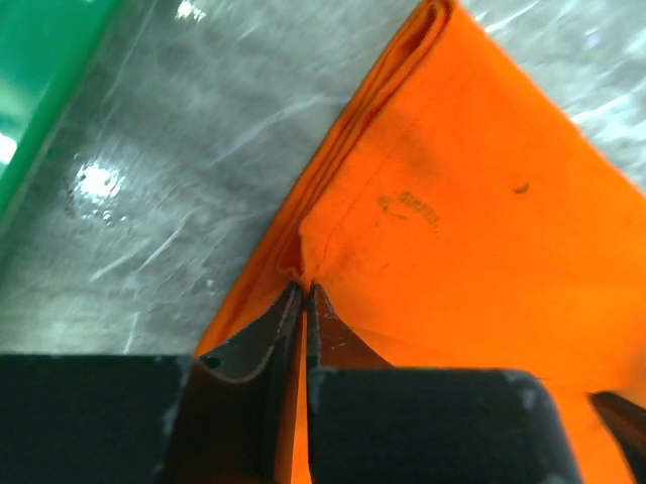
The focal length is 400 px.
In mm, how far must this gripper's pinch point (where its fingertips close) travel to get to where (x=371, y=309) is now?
40

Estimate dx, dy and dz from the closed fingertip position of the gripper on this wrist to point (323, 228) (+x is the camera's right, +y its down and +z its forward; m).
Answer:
(0.007, -0.024, 0.004)

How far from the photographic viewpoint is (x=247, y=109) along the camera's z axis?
0.13 m

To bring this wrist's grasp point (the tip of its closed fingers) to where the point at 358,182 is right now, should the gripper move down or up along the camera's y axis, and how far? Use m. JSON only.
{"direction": "up", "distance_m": 0.042}

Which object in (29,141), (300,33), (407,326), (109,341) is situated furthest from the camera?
(407,326)

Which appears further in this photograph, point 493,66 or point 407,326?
point 407,326

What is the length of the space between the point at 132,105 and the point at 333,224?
79 mm

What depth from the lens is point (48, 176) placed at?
11.8cm

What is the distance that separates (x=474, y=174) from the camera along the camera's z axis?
163 millimetres

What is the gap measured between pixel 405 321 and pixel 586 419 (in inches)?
7.13

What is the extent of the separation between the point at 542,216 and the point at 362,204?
9.0 cm

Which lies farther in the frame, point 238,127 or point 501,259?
point 501,259

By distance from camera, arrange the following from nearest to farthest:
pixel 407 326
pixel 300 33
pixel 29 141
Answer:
pixel 29 141
pixel 300 33
pixel 407 326

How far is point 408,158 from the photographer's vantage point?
0.15 m

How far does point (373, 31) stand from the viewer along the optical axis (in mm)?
130

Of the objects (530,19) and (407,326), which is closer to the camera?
(530,19)

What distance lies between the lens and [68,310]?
135 mm

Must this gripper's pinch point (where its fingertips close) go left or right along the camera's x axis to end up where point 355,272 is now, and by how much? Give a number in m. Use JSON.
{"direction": "right", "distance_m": 0.020}

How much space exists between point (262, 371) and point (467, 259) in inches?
5.40

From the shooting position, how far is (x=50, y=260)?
12.7 cm

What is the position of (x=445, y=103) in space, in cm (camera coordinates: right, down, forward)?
(4.7, -5.3, 14.8)

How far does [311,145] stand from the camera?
0.14 meters

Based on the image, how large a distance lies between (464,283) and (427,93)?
9.0 centimetres

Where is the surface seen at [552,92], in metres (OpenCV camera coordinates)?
(0.095, -0.063, 0.161)

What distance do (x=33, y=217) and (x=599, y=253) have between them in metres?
0.25

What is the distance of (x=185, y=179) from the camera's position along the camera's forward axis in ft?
0.43

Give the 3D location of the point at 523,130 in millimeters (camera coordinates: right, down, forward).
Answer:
(83, -47, 161)
